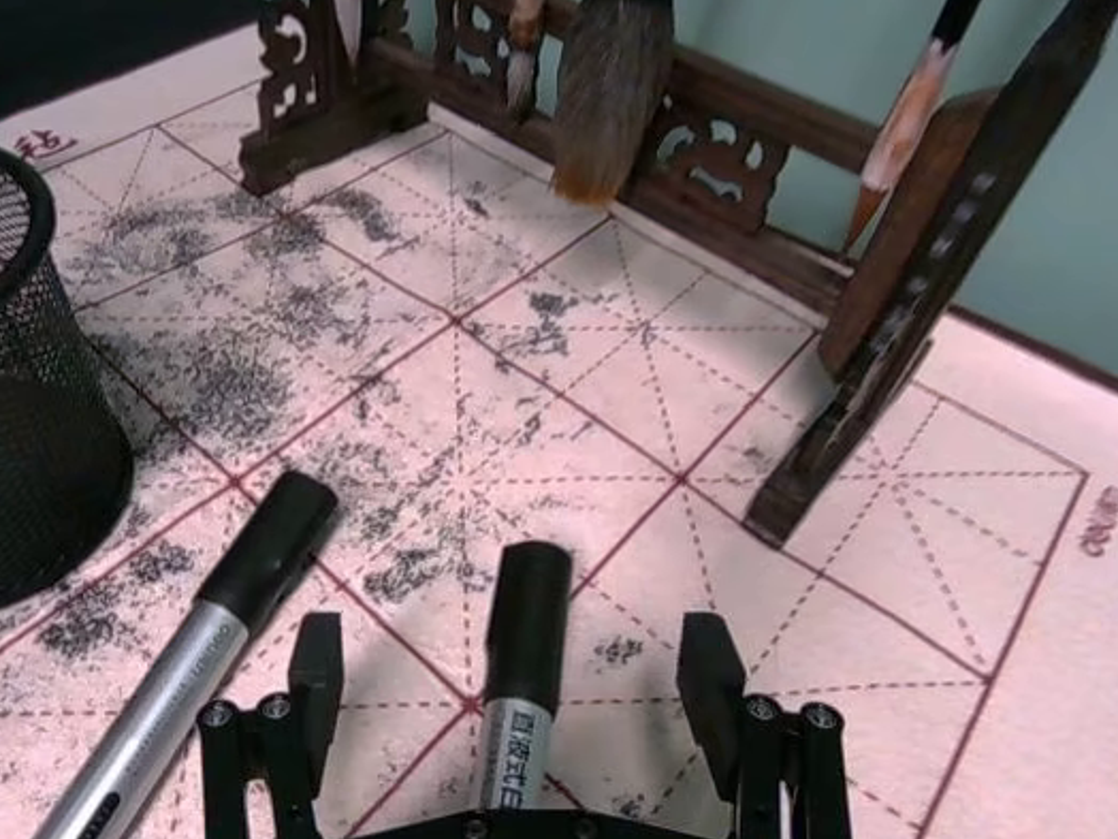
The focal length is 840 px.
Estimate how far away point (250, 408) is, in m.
0.28
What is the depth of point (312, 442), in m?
0.28
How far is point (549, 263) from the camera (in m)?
0.34
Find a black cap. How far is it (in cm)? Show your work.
Pixel: (528, 624)
Opposite edges: (490, 622), (564, 630)
Size in pixels = sqrt((564 - 490)**2 + (630 - 622)**2) = 74 px
Real size ~ 2.0 cm
Depth = focal length * real size / size in pixels = 840 * 2.0 / 74 = 22.7 cm
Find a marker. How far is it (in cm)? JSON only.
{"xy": [261, 566], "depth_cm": 22.4}
